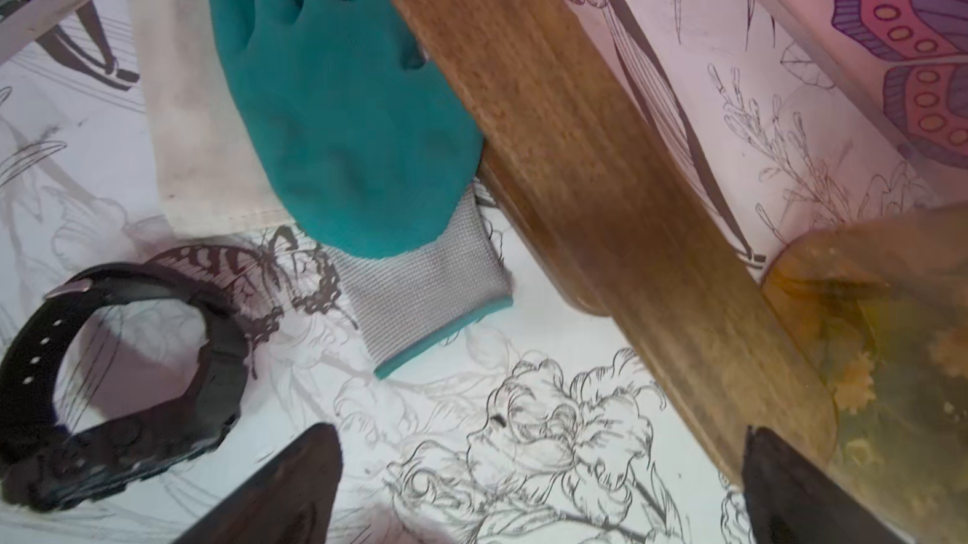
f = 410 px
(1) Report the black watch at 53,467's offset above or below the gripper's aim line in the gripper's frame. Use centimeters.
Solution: 3.5 cm down.
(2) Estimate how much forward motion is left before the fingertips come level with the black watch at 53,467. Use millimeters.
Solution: 19 mm.
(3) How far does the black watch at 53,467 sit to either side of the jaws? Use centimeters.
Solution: 15.2 cm to the left.
